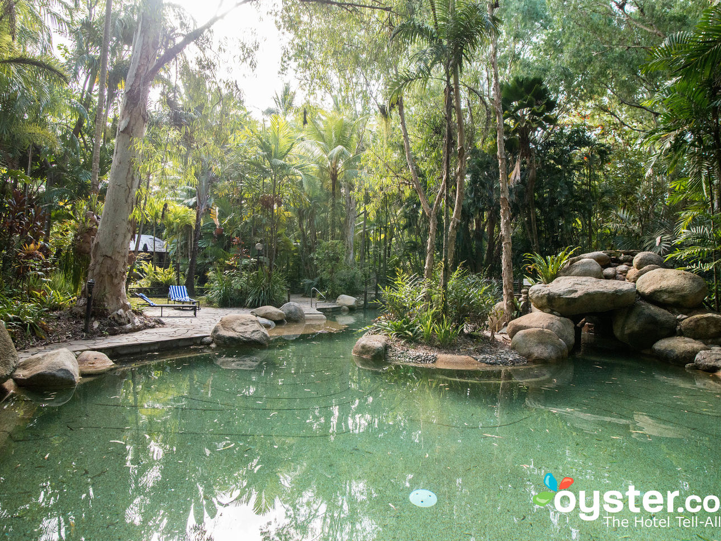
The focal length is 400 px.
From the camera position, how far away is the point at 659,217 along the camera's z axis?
15746 millimetres

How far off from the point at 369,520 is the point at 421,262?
15.6 metres

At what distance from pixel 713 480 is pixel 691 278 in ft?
21.0

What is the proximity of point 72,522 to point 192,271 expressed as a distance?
50.4 ft

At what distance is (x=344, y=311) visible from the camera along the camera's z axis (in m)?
15.5

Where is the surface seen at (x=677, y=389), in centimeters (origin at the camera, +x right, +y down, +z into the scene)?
(456, 171, 590)

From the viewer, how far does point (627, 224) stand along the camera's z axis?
1594 centimetres

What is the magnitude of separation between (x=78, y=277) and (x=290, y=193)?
28.6 feet

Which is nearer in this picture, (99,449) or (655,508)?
(655,508)

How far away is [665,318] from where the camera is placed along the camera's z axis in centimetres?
820

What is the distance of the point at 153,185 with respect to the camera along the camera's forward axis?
12.5m

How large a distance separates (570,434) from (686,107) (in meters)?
6.87

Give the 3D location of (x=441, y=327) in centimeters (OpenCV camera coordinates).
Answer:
(153, 107, 770)

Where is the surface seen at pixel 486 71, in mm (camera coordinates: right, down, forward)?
(4488, -7059, 14463)

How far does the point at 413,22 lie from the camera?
7.63 meters

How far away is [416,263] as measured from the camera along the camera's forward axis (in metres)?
18.3

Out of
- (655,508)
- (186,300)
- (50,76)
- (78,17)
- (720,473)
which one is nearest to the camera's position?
(655,508)

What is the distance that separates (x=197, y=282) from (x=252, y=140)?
9.84 m

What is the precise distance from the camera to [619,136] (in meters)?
16.9

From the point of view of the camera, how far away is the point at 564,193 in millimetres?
13688

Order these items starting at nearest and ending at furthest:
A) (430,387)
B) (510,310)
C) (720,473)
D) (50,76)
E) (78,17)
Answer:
(720,473), (430,387), (50,76), (510,310), (78,17)

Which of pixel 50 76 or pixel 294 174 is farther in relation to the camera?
pixel 294 174
